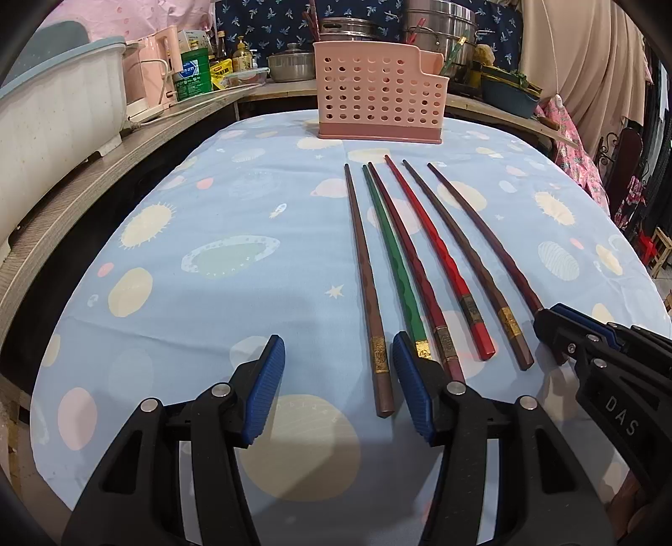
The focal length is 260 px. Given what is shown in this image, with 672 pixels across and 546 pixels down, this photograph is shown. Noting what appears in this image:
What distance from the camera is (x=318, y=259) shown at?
0.167 m

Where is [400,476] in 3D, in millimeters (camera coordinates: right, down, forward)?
(26, 86, 81)

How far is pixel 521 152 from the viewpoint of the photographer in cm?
34.8

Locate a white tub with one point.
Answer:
(56, 122)

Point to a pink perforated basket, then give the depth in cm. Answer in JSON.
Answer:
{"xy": [377, 96], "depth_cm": 28.2}

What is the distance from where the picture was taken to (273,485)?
0.079 metres

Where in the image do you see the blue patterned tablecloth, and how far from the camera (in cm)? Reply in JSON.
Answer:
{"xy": [211, 261], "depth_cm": 16.8}

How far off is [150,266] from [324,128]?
0.286 meters

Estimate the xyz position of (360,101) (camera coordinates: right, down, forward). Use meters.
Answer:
(0.032, -0.228, 0.290)

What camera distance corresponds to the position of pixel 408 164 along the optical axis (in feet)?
0.849

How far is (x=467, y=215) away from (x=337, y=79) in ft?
0.797

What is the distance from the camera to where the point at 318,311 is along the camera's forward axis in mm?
141

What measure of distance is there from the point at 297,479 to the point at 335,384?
0.049 m

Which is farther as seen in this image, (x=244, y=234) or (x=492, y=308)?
(x=244, y=234)

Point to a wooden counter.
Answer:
(84, 194)

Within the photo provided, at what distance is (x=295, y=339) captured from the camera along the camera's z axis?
0.129 metres

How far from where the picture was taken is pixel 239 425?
0.209ft

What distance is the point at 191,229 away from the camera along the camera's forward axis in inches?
7.66

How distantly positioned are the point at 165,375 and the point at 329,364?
0.301 ft

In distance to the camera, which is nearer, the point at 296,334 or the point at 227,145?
the point at 296,334

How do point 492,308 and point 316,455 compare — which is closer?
point 316,455
